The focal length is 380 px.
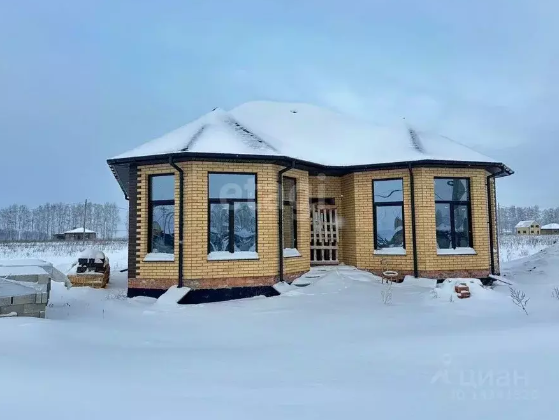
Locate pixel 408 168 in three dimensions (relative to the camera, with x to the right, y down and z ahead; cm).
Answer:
(354, -113, 1049)

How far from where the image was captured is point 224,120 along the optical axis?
35.7ft

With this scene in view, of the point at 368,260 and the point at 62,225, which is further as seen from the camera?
the point at 62,225

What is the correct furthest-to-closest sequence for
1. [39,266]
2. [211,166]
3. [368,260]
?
[368,260] > [211,166] > [39,266]

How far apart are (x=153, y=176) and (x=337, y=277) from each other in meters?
5.36

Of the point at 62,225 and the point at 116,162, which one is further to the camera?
the point at 62,225

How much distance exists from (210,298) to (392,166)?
19.7 feet

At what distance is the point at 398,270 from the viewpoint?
10627mm

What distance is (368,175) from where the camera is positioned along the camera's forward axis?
35.9 feet

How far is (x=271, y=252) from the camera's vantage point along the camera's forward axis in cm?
941

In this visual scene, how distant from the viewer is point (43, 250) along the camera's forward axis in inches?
1147

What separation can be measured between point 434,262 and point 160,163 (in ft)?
24.9

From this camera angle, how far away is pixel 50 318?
6.57 m

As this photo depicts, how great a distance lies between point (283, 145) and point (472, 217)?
567cm

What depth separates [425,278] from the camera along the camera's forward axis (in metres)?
10.3

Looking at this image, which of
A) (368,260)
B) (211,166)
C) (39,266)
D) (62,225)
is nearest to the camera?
(39,266)

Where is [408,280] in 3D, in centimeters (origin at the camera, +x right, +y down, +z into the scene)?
(342, 187, 1031)

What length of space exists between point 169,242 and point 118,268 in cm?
1010

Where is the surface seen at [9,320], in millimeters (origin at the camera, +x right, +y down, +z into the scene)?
(-3934, 1610, 5576)

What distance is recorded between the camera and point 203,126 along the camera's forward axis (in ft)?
33.8

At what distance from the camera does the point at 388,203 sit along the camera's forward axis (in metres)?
10.9

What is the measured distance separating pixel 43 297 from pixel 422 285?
335 inches

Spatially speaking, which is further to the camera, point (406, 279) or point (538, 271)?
point (538, 271)
